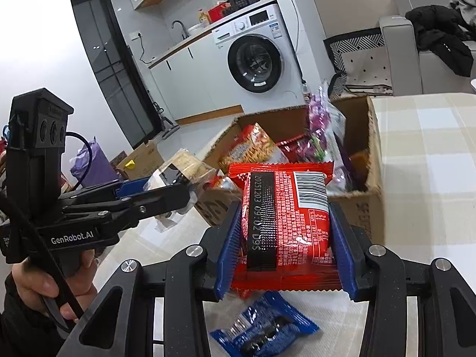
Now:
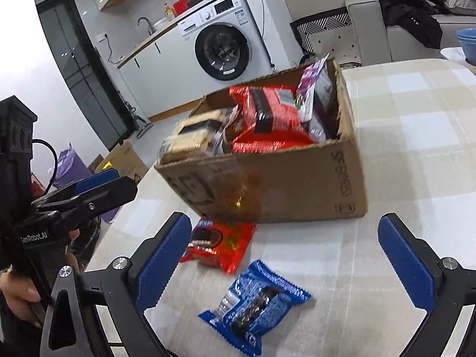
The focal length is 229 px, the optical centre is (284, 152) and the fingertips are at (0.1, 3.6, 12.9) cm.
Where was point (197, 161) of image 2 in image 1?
[225, 192]
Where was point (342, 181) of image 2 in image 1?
[363, 228]
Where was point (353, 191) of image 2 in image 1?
[373, 238]
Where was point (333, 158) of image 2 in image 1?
[358, 208]
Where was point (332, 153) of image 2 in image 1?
[358, 204]
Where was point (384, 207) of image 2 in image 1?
[400, 249]
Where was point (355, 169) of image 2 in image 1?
[378, 219]
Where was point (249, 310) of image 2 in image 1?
[259, 335]
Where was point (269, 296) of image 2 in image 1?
[280, 325]
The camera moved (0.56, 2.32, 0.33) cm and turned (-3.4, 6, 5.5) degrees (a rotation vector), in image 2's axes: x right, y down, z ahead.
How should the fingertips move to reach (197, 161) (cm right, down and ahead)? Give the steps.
Match in image 1: (225, 192)
Lens distortion: small
Without the rotation = (225, 192) rotated by (3.4, -6, -5.5) degrees = (203, 186)
Shift in y = 186 − 161 = 25 px
Pixels from centre = 186 − 152 = 34 px
Depth = (focal length × move down − pixels from centre × move ahead) / shift = (229 × 2.32 − 34 × 0.33) / 25 = (531.28 − 11.22) / 25 = 520.06 / 25 = 20.8 cm
Right of the camera ≈ -8.3 cm
Down from the camera ≈ 0.9 cm
Offset = (right, down, depth) − fingertips = (-8.3, 0.9, 20.8) − (0.1, 3.6, 12.9) = (-8.4, -2.7, 7.9) cm
Would the fingertips close on that exact spot? no
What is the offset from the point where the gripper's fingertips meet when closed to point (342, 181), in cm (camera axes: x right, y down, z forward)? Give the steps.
Match in image 1: (363, 228)
Lens distortion: too large to triangulate
Estimated depth ≈ 18.7 cm
Right of the camera = (x − centre x) × depth / focal length = (342 − 284) × 18.7 / 229 = 4.7 cm
Down from the camera = (y − centre y) × depth / focal length = (181 − 152) × 18.7 / 229 = 2.4 cm
Offset = (right, down, depth) − fingertips = (4.7, 2.4, 18.7) − (0.1, 3.6, 12.9) = (4.6, -1.2, 5.8) cm
Would the fingertips close on that exact spot? no
